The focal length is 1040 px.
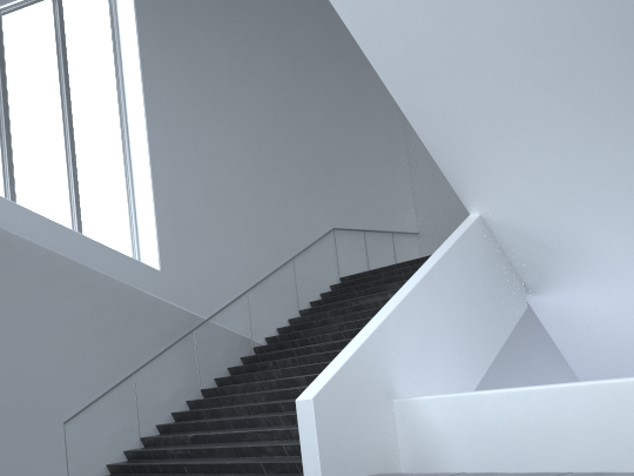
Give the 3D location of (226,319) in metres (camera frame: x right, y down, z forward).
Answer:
(-1.72, 1.54, 19.99)

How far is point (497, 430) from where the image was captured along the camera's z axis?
11346 mm

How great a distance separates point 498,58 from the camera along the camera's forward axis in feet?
41.0

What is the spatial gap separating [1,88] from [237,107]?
203 inches

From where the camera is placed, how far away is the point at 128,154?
19.5 meters

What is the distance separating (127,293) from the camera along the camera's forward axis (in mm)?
18250

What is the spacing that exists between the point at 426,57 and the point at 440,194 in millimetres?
11708

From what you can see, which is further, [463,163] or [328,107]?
[328,107]

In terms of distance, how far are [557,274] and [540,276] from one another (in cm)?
48

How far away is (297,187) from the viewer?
73.3 feet

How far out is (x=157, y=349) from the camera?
18550mm

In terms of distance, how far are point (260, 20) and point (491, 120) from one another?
9720mm

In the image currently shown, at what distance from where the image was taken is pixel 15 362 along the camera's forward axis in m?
16.3

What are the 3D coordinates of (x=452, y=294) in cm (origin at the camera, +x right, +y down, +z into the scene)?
(196, 82, 1497)

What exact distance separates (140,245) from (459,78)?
8.05 metres

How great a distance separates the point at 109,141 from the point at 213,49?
3120mm

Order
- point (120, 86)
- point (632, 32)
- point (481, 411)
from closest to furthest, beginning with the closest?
point (632, 32) → point (481, 411) → point (120, 86)

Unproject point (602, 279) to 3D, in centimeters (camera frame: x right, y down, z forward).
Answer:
(442, 64, 1585)

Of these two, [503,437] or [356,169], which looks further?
[356,169]

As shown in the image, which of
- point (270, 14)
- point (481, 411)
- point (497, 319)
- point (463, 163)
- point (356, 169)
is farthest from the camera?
point (356, 169)

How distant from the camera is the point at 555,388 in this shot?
10630 millimetres

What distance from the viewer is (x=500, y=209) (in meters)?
15.9
